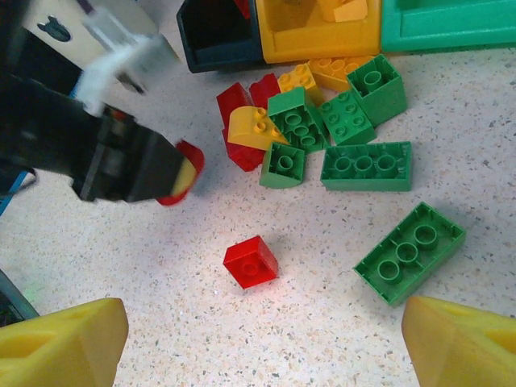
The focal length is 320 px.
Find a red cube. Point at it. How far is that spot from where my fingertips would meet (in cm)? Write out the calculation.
Where the fingertips would meet: at (263, 313), depth ≈ 9.3 cm
Red cube: at (251, 261), depth ≈ 24.4 cm
Ahead = object depth − fingertip depth = 24.4 − 9.3 = 15.1 cm
Right of the fingertips ≈ -0.8 cm
Down from the fingertips ≈ 1.5 cm
Total distance = √(ahead² + right² + down²) = √(15.1² + (-0.8)² + 1.5²) = 15.2 cm
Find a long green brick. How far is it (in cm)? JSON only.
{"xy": [409, 252], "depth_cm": 20.6}
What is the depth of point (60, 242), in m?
0.45
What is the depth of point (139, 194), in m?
0.25
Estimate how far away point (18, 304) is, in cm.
42.5
